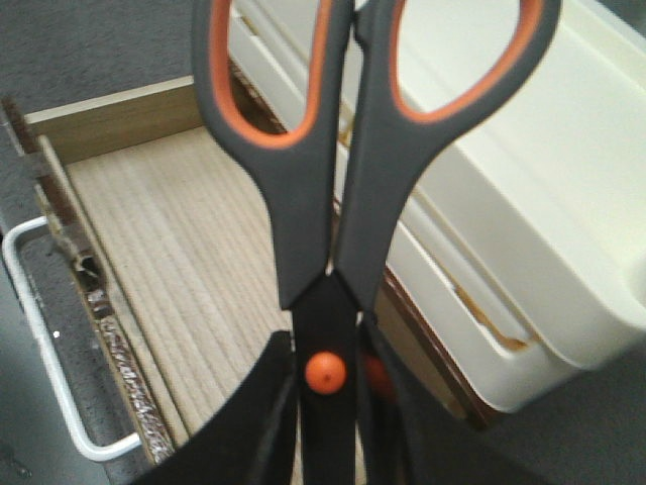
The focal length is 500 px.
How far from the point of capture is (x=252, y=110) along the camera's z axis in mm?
375

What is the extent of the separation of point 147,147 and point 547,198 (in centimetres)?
31.5

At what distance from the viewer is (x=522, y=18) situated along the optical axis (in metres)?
0.090

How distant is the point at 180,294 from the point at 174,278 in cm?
1.3

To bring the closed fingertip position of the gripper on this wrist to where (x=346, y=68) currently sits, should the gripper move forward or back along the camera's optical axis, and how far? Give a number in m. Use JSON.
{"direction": "forward", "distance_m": 0.088}

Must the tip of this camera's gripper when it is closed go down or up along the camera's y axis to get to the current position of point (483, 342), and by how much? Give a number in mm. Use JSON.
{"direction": "down", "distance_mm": 23}

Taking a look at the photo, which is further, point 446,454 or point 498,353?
point 498,353

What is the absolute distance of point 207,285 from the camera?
14.03 inches

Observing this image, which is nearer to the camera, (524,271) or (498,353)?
(524,271)

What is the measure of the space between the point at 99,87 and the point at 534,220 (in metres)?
0.545

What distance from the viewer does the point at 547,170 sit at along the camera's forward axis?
0.827ft

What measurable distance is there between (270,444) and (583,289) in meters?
0.174

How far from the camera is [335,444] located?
0.352ft

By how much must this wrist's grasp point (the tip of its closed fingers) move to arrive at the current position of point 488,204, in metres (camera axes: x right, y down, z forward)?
(0.073, -0.044, 0.110)

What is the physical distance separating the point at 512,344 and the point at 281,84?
0.718 ft

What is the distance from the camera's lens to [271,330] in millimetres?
350

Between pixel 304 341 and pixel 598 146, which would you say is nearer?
pixel 304 341

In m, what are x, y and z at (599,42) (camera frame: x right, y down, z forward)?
(0.191, -0.129, 0.344)

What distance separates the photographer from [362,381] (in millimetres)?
98

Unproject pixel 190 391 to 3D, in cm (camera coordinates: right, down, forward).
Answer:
(-8.2, 10.1, 31.5)

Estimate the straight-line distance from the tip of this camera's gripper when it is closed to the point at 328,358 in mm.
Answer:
16

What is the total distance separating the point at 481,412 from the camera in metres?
0.263

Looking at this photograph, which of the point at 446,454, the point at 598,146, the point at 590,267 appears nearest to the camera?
the point at 446,454

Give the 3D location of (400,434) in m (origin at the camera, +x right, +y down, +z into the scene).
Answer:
(0.012, 0.030, 0.072)

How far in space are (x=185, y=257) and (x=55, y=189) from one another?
9.8 cm

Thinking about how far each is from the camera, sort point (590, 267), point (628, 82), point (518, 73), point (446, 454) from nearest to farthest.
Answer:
point (446, 454) → point (518, 73) → point (590, 267) → point (628, 82)

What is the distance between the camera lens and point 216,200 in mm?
401
